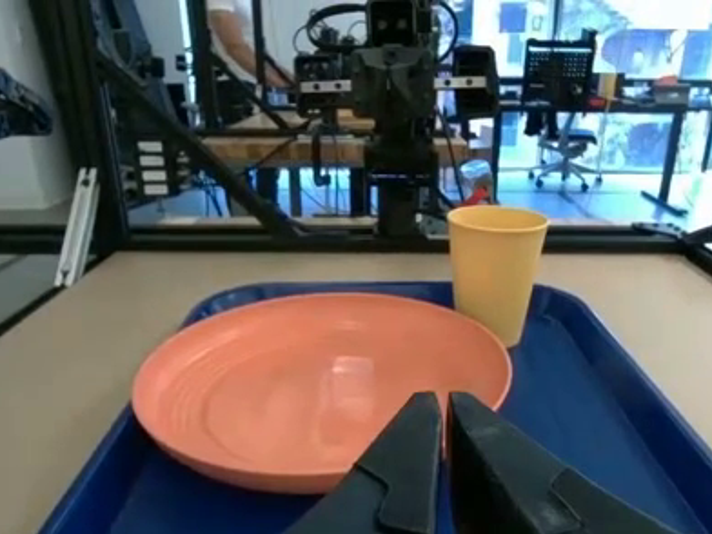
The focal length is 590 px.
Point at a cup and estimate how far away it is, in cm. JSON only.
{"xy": [496, 233], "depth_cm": 46.0}
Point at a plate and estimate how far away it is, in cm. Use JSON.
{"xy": [269, 391], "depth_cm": 43.9}
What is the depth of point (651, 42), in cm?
431.9
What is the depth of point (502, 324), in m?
0.51
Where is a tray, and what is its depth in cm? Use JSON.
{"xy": [589, 407], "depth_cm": 43.4}
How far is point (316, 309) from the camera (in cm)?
51.8
